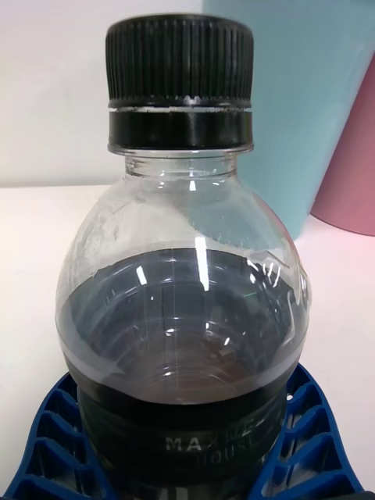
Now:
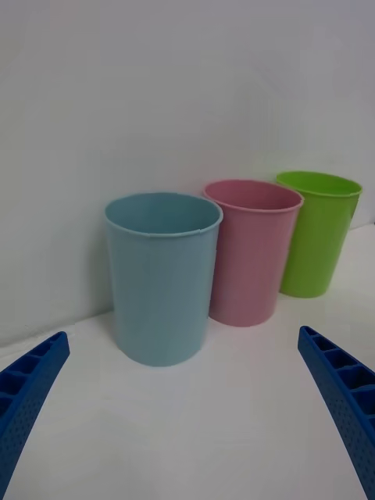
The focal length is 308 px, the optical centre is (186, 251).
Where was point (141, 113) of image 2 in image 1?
out of view
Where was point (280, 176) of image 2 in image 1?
out of view
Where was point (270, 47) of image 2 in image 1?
out of view
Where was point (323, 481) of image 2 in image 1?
out of view
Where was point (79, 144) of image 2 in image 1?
out of view
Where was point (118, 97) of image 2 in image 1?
out of view
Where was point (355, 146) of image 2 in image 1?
out of view
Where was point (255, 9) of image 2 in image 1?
out of view
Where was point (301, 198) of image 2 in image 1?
out of view
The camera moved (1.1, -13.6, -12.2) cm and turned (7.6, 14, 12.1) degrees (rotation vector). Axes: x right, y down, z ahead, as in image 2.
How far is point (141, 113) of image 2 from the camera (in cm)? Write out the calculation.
Same point in image 1: out of view, so can't triangulate
Depth by eye ≈ 44.1 cm
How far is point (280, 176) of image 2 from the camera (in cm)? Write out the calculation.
Same point in image 1: out of view, so can't triangulate
Depth by eye ≈ 62.5 cm
